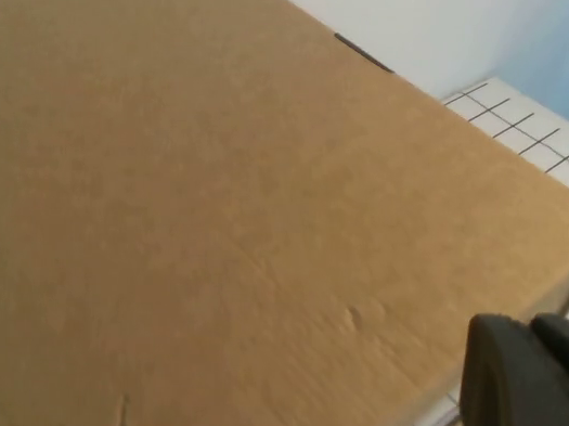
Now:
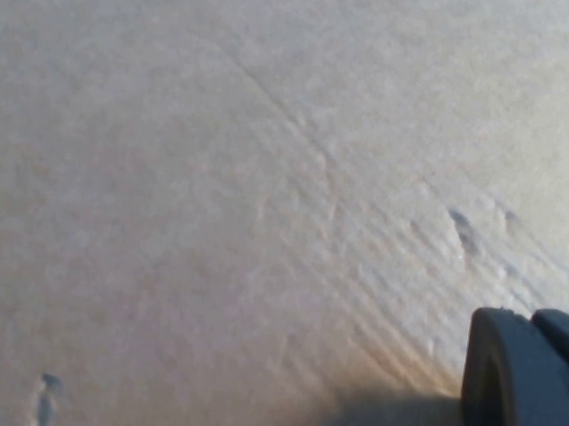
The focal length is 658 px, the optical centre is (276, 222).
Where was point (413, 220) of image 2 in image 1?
[325, 315]
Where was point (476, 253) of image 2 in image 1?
[363, 331]
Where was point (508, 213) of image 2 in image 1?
[387, 307]
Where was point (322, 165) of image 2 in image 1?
[273, 288]
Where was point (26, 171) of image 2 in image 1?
[119, 302]
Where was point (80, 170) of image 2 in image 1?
[144, 300]
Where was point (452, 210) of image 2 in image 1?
[350, 308]
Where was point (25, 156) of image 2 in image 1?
[119, 295]
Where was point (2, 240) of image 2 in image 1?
[108, 334]
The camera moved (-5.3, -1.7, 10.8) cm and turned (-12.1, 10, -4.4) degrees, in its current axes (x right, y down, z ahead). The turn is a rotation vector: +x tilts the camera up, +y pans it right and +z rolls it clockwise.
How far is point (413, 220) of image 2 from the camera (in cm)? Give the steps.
Same point in image 1: (325, 315)
Lens distortion: small
Corrected for the turn = (325, 315) rotated by (12.1, -10, 4.4) degrees = (208, 174)
Disparity in x = 208 - 413 = -205 px
Pixels from centre = 208 - 276 = -68 px
Depth = (focal length × move right - pixels from centre × move ahead) / disparity = (658 × (-5.3) - (-68) × 10.8) / (-205) = (-3487.4 - (-734.4)) / (-205) = -2753 / (-205) = 13.4 cm
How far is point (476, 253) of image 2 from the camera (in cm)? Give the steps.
Same point in image 1: (363, 331)
Lens distortion: small
Corrected for the turn = (363, 331) rotated by (12.1, -10, 4.4) degrees = (244, 192)
Disparity in x = 244 - 476 = -232 px
Pixels from centre = 244 - 276 = -32 px
Depth = (focal length × move right - pixels from centre × move ahead) / disparity = (658 × (-5.3) - (-32) × 10.8) / (-232) = (-3487.4 - (-345.6)) / (-232) = -3141.8 / (-232) = 13.5 cm
